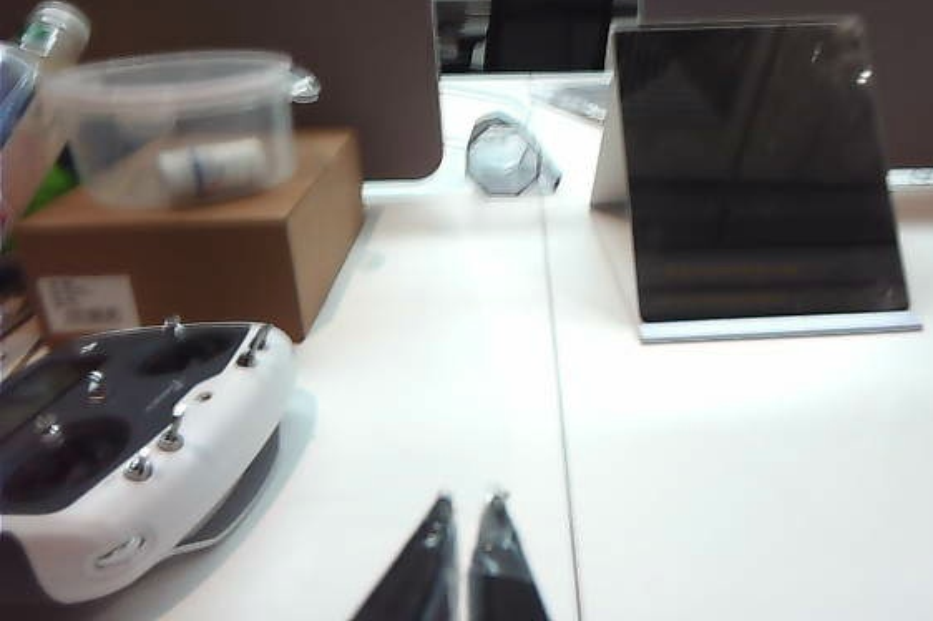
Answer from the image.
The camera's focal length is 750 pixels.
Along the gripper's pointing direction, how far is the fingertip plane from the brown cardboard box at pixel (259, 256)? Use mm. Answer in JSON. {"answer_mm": 356}
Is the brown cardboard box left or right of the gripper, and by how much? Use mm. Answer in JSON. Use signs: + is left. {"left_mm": 181}
